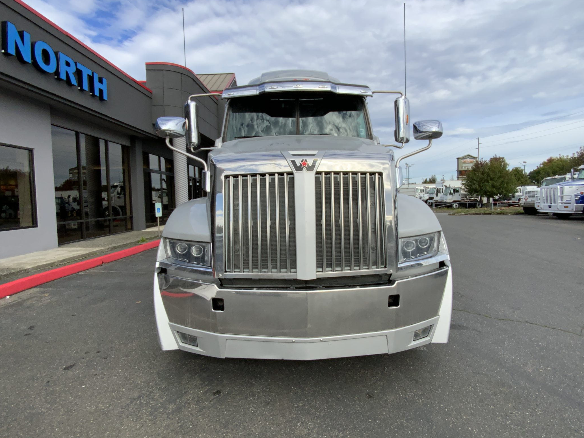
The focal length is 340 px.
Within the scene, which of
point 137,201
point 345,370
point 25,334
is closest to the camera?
point 345,370

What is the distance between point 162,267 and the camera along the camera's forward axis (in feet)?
8.05

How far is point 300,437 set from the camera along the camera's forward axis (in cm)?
211

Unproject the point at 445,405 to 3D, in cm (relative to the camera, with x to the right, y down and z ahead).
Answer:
(107, 128, 236)

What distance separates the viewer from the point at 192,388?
8.67ft

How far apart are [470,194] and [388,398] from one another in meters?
34.5

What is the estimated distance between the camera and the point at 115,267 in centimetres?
729

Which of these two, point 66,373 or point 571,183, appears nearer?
point 66,373

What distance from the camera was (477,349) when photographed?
10.2 feet

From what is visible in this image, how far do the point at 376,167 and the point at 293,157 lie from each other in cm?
58

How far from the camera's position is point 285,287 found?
7.46 ft

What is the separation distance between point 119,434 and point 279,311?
1.25 meters

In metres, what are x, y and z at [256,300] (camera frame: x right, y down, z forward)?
(-0.22, 0.51, 2.17)

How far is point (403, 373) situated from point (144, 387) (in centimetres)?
204

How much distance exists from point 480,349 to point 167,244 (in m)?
2.90

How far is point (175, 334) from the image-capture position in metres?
2.42

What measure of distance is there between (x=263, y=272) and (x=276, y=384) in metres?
1.00

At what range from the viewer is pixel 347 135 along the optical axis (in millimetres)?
3561

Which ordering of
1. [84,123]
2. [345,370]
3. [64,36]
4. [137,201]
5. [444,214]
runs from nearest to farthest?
[345,370], [64,36], [84,123], [137,201], [444,214]

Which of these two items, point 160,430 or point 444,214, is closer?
point 160,430

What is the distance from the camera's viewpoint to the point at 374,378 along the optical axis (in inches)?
106

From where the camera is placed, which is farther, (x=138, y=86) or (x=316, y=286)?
(x=138, y=86)

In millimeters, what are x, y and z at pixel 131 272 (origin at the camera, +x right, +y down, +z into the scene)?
(-3102, 1025, 6707)
